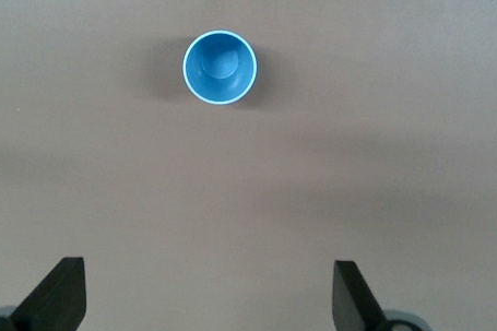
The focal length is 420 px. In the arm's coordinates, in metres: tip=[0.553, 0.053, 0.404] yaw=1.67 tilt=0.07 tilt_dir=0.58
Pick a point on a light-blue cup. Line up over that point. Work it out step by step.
Light-blue cup: at (220, 67)
Going straight down, the gripper lands at: (219, 106)
Error right in the picture ≈ 0.002 m
Error up in the picture ≈ 0.051 m
Picture right, in the arm's axes = (cos(yaw), sin(yaw)) = (cos(1.67), sin(1.67)) = (-0.099, 0.995)
Picture up, in the arm's axes = (-sin(yaw), cos(yaw)) = (-0.995, -0.099)
Move = error right * picture right + error up * picture up = 0.002 * (-0.099, 0.995) + 0.051 * (-0.995, -0.099) = (-0.051, -0.003) m
New position = tip + move = (0.553, 0.053) + (-0.051, -0.003) = (0.502, 0.050) m
Length of the move = sqrt((-0.051)^2 + (-0.003)^2) = 0.051 m
Lined up before the move (within 0.02 m)? 0.051 >= 0.02, so no
